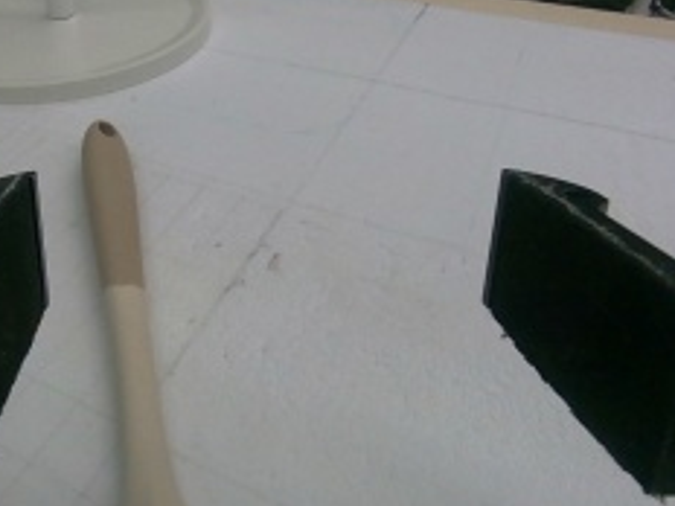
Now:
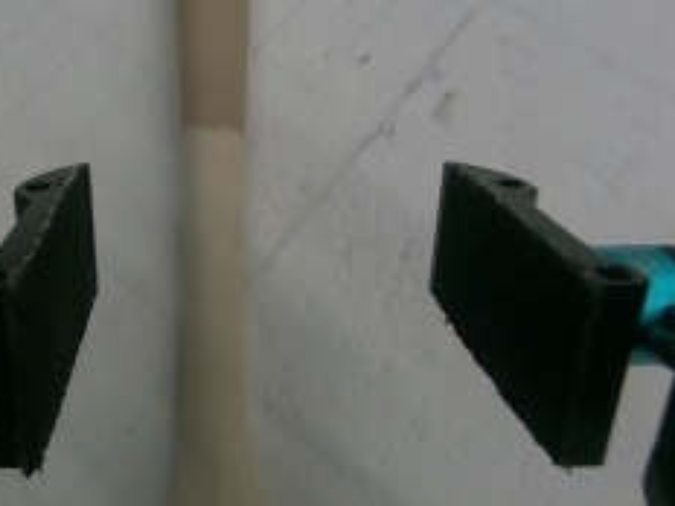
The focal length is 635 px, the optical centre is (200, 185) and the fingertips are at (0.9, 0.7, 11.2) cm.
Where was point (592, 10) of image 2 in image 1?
[353, 200]
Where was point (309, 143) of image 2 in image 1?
[190, 296]
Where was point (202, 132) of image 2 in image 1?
[115, 288]
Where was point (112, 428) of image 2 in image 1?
[69, 496]
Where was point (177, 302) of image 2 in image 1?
[113, 404]
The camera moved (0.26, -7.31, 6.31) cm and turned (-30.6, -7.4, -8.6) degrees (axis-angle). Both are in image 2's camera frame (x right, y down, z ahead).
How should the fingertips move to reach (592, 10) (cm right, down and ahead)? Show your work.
Match in image 1: (353, 200)
Lens distortion: small
Corrected for the turn = (353, 200) rotated by (30.6, 7.4, 8.6) degrees = (497, -141)
Disparity in y = -141 − 10 = -151 px
Pixels from centre = -141 − 185 = -326 px
Depth = (focal length × move down − pixels from centre × move ahead) / disparity = (635 × (-7.31) − (-326) × 6.31) / (-151) = (-4641.85 − (-2057.06)) / (-151) = -2584.79 / (-151) = 17.1 cm
Right of the camera ≈ 10.7 cm
Down from the camera ≈ -4.8 cm
Offset = (right, down, depth) − fingertips = (10.7, -4.8, 17.1) − (0.9, 0.7, 11.2) = (9.8, -5.5, 5.9) cm
Between the fingers? no
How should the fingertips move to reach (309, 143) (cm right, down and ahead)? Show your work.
Match in image 1: (190, 296)
Lens distortion: small
Corrected for the turn = (190, 296) rotated by (30.6, 7.4, 8.6) degrees = (285, -51)
Disparity in y = -51 − 143 = -194 px
Pixels from centre = -51 − 185 = -236 px
Depth = (focal length × move down − pixels from centre × move ahead) / disparity = (635 × (-7.31) − (-236) × 6.31) / (-194) = (-4641.85 − (-1489.16)) / (-194) = -3152.69 / (-194) = 16.3 cm
Right of the camera = (x − centre x) × depth / focal length = (309 − 200) × 16.3 / 635 = 2.8 cm
Down from the camera = (y − centre y) × depth / focal length = (143 − 185) × 16.3 / 635 = -1.1 cm
Offset = (right, down, depth) − fingertips = (2.8, -1.1, 16.3) − (0.9, 0.7, 11.2) = (1.9, -1.8, 5.1) cm
Between the fingers? no
